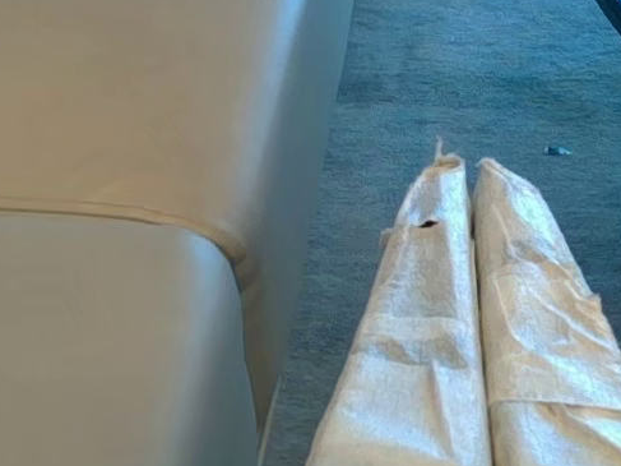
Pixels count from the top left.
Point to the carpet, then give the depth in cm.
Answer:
column 542, row 65, 133.8 cm
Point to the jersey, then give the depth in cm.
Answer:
I can't tell, because I don't see any jersey.
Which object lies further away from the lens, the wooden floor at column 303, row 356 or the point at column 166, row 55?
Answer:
This image doesn't seem to have a wooden floor in it.
